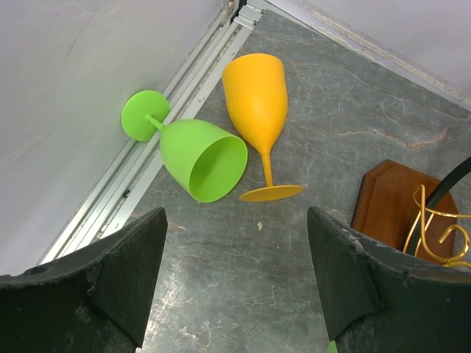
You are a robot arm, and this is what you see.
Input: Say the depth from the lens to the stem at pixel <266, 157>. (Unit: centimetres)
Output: about 34.9 centimetres
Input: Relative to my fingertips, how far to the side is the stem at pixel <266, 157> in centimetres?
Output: right 3.5 centimetres
